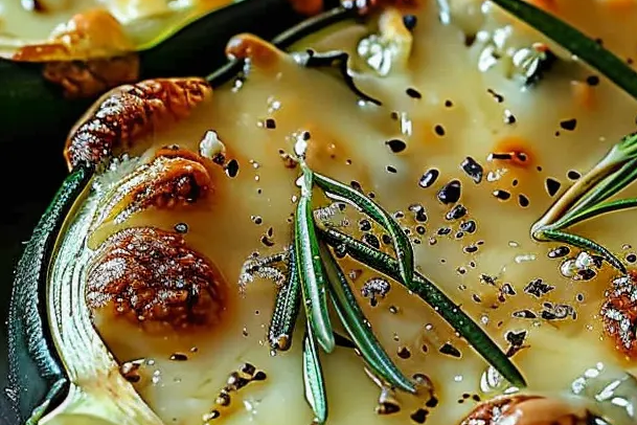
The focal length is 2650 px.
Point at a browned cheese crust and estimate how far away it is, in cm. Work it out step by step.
Position in the image: (132, 117)
Endpoints: (65, 154), (203, 80)
Span in the image = sqrt((203 - 65)^2 + (154 - 80)^2) = 157 px
Physical span ≈ 1.4 cm
Depth = focal length * physical span / span in the image = 2650 * 1.4 / 157 = 23.6 cm
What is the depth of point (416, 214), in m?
0.237
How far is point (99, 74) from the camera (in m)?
0.254
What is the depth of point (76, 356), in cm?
22.1
